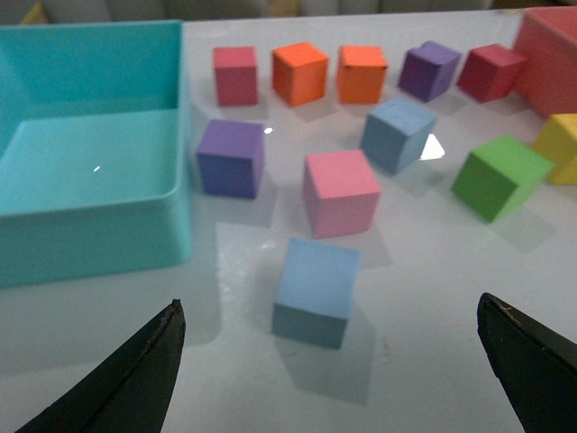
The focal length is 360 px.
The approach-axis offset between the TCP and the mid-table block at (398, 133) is 12.3 in.
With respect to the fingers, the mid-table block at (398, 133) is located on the right.
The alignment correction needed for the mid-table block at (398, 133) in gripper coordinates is 4.4 in right and 1.8 in down.
